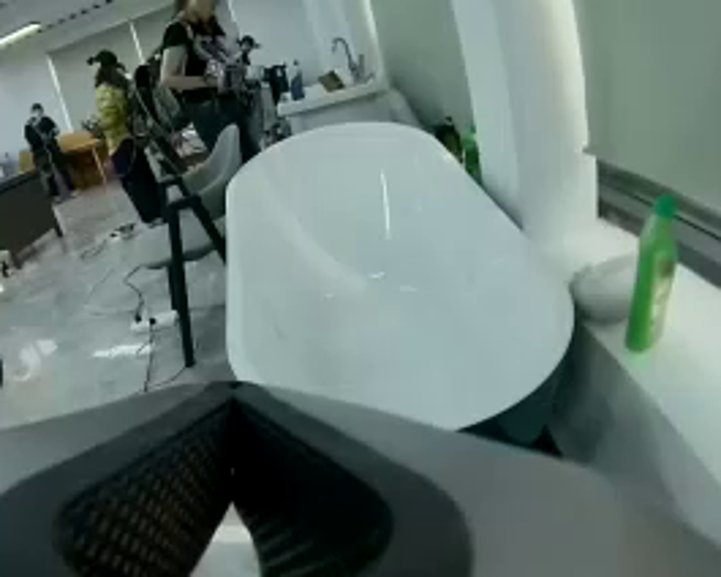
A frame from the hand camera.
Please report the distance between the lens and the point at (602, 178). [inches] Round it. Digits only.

36

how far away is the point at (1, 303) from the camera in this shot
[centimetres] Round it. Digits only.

204

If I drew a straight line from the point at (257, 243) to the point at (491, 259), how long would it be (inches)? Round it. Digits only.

24

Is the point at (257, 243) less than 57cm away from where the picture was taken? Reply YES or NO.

NO

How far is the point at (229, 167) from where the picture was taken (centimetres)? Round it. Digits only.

130

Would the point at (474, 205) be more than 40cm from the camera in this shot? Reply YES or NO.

YES

